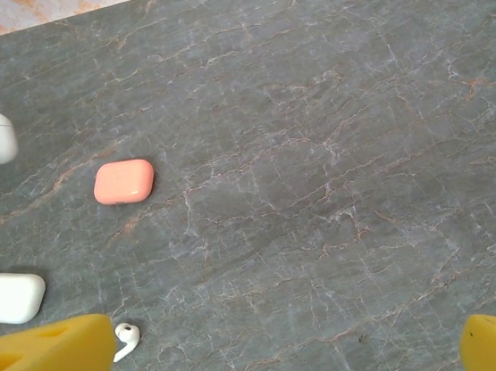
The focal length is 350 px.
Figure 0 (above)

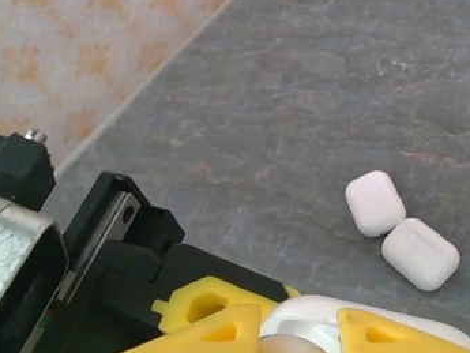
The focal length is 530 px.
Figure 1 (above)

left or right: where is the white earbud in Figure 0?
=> left
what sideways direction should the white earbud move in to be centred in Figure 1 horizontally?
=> left
